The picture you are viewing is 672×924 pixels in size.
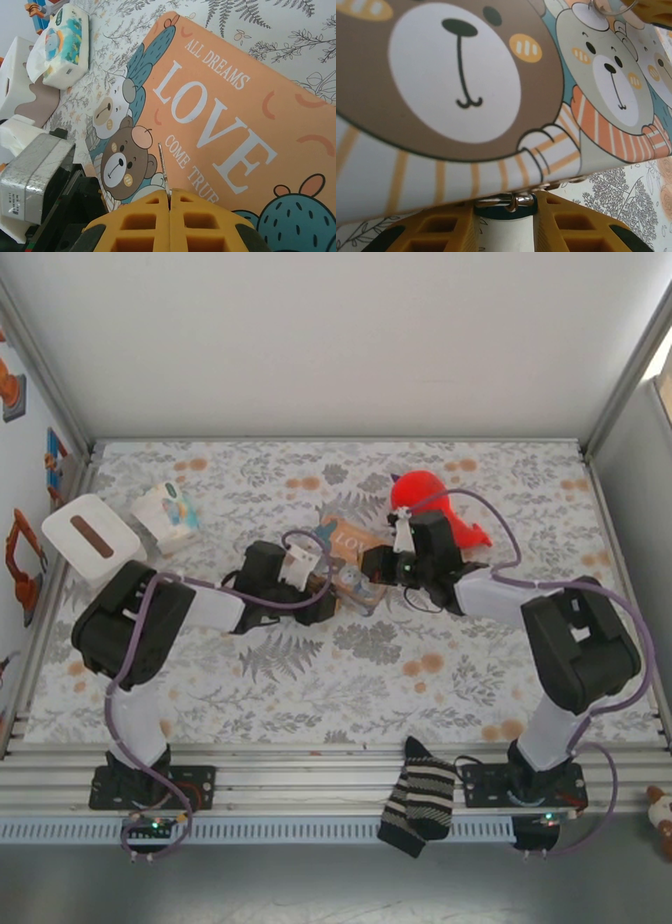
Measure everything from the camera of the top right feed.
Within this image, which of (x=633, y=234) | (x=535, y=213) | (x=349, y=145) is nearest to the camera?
(x=349, y=145)

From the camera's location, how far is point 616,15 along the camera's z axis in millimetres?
76

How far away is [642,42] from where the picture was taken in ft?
0.283

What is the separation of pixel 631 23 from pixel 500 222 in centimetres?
10.7

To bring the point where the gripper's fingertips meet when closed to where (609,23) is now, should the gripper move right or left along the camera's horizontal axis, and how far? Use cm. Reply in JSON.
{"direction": "right", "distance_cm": 3.7}

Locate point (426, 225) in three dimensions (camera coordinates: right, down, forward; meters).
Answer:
(-0.025, 0.033, 0.068)

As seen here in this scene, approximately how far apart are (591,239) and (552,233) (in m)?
0.011

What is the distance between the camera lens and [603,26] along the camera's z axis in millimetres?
72

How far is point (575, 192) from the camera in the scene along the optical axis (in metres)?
0.138

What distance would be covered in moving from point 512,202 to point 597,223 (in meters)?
0.031

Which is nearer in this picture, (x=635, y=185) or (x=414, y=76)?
(x=414, y=76)

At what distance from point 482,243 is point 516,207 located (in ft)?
0.099

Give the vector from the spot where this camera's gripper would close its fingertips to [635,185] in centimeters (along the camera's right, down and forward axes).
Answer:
(11.4, 1.7, 8.4)

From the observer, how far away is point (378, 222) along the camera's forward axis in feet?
0.261

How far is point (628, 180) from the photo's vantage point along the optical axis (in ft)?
0.571

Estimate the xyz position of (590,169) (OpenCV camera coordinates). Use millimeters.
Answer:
(24, 12, 55)

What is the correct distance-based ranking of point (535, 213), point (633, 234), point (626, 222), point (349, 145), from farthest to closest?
point (626, 222), point (535, 213), point (633, 234), point (349, 145)

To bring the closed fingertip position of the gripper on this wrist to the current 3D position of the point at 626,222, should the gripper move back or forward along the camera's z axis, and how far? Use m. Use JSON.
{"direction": "forward", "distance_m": 0.061}

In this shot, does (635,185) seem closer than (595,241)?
No

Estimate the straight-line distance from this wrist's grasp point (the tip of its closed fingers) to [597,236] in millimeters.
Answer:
44

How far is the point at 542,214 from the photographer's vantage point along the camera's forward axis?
7.0cm

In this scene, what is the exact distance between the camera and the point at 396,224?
2.57 inches

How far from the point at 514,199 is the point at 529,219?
0.140 ft

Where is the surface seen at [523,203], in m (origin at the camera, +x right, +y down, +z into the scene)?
(0.009, 0.031, 0.083)

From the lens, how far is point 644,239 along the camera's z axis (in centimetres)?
15.9

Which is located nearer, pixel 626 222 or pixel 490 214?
pixel 490 214
